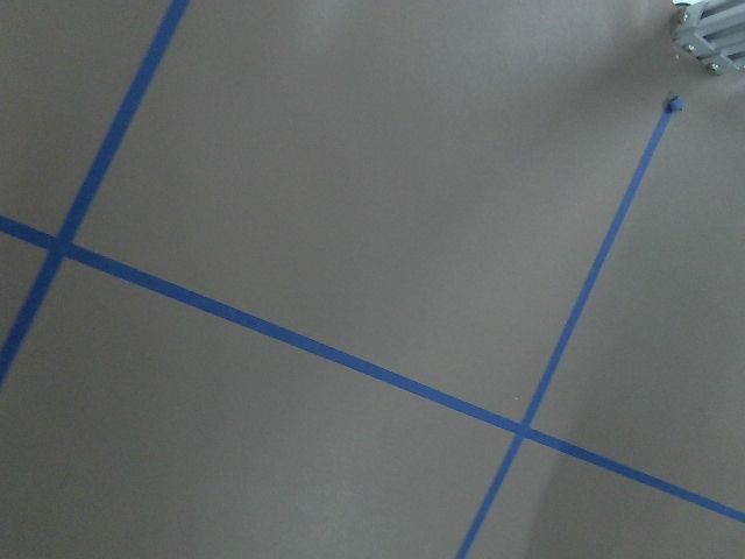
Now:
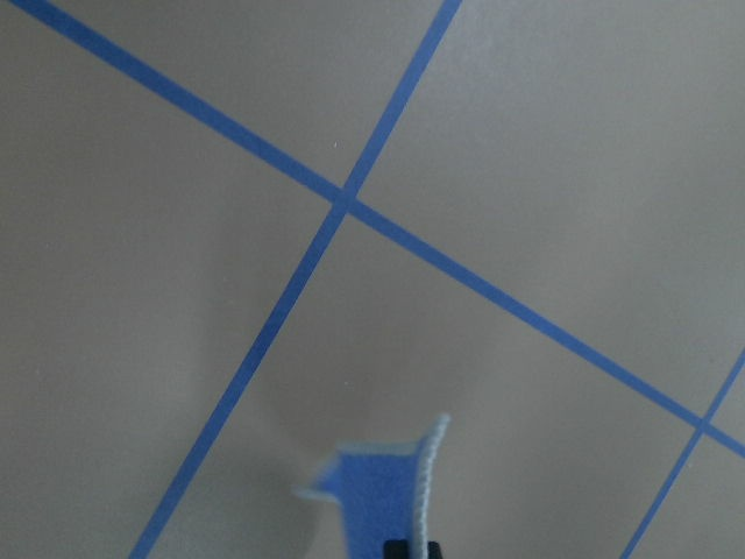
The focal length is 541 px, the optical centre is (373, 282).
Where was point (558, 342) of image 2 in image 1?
[617, 473]
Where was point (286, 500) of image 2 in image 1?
out of view
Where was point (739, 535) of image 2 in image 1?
out of view
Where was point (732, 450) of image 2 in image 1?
out of view
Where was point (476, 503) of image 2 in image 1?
out of view
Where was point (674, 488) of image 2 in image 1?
out of view
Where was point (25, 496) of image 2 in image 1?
out of view
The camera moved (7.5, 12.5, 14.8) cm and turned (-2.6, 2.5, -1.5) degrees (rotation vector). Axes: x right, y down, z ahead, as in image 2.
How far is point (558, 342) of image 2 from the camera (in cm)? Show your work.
Match in image 1: (617, 473)
Lens distortion: small
With the camera's turn undone = (617, 473) rotated by (2.6, -2.5, 1.5) degrees = (581, 448)
Parallax in y = 448 − 342 = 106 px
Pixels from centre = 448 − 282 = 166 px
Depth = (focal length × move down − pixels from centre × move ahead) ÷ parallax = (541 × 12.5 − 166 × 14.8) ÷ 106 = (6762.5 − 2456.8) ÷ 106 = 4305.7 ÷ 106 = 40.6 cm
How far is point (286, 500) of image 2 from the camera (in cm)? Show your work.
Match in image 1: out of view, so can't triangulate
Depth ≈ 35.7 cm
